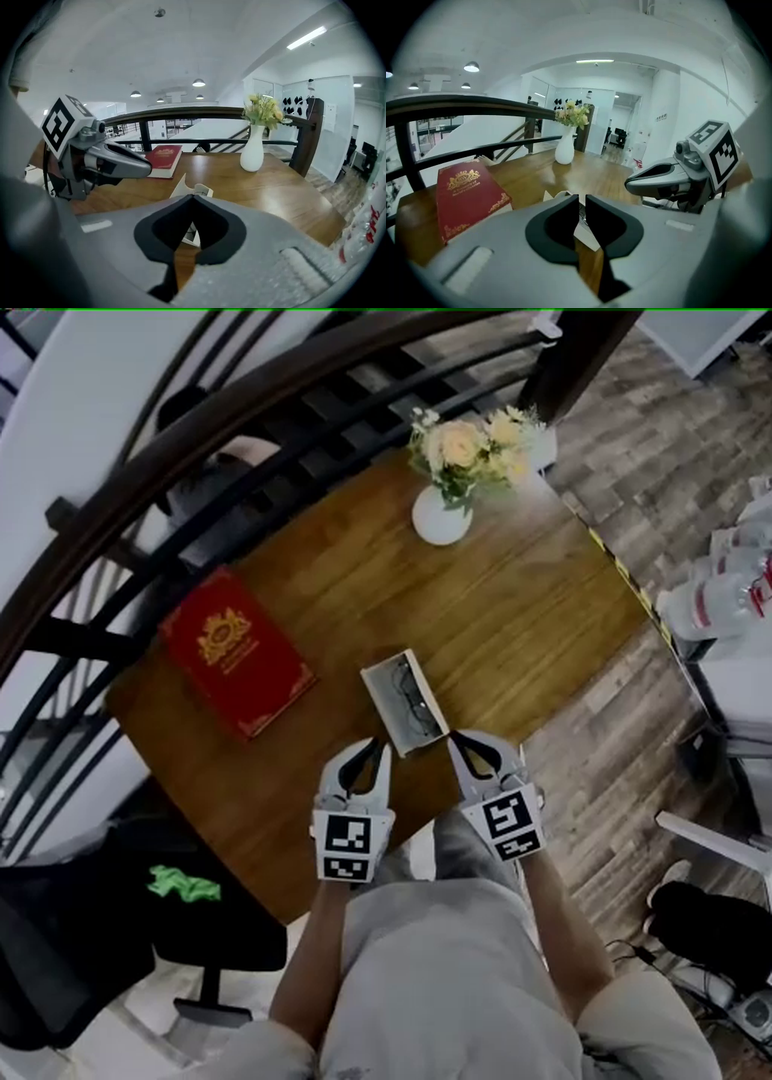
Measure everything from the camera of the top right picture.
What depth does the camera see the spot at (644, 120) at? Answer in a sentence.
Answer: The camera is separated from the spot at (644, 120) by 2.386 m.
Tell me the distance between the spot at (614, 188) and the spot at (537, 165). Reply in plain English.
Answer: Straight-line distance, the spot at (614, 188) to the spot at (537, 165): 0.359 m.
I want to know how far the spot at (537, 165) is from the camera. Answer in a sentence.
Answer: From the viewpoint of this photo, the spot at (537, 165) is 0.406 m away.
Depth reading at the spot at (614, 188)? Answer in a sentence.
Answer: The picture puts the spot at (614, 188) at a depth of 0.359 m.
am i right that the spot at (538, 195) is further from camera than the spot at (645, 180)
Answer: Yes
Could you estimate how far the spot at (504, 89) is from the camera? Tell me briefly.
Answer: The spot at (504, 89) is at a depth of 2.410 m.
